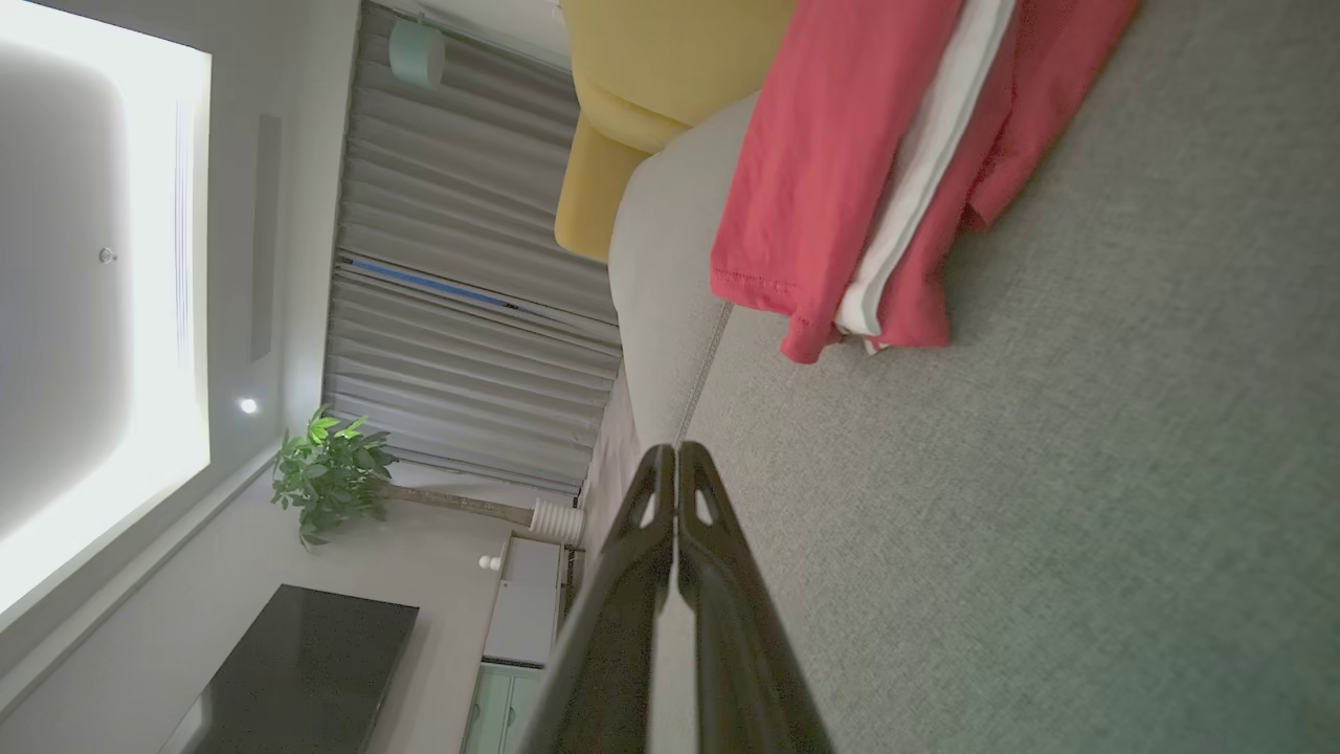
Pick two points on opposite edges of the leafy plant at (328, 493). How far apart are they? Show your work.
True size ≈ 72.1 cm
Edge pixels: (318, 544), (342, 428)
Size in the image = √((342 − 318)² + (544 − 428)²) = 118 px
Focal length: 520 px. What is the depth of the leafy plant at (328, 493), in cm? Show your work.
Distance = focal length × true size / size in the image = 520 × 72.1 / 118 = 317.7 cm
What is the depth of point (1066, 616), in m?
0.121
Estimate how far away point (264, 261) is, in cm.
312.8
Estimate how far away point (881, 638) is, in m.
0.170
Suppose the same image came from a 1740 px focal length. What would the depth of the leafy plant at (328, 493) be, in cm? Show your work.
Distance = focal length × true size / size in the image = 1740 × 72.1 / 118 = 1063.2 cm
